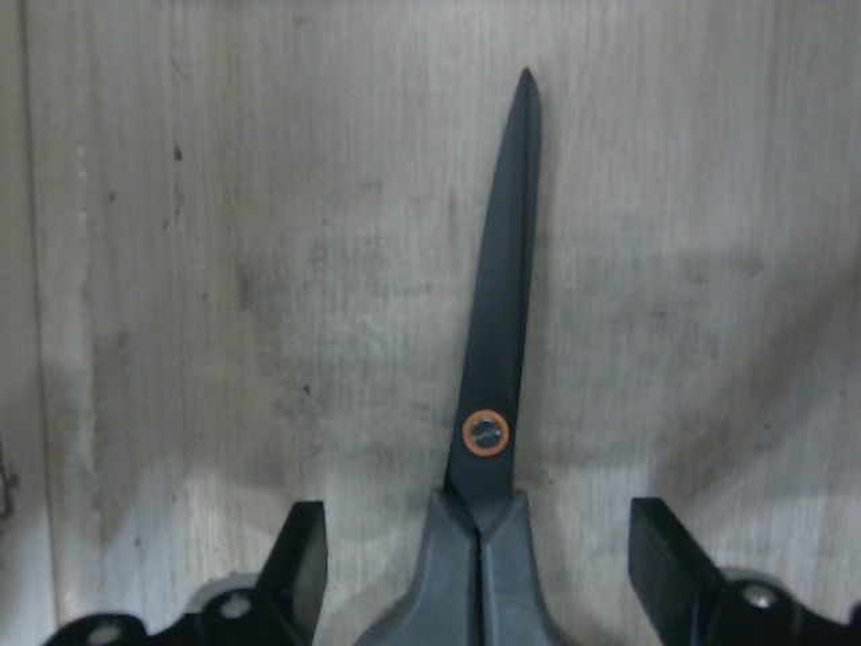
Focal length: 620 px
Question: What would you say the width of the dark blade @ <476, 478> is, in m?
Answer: 0.012

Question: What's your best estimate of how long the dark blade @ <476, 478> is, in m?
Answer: 0.099

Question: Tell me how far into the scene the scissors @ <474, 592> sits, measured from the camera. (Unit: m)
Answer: 0.140

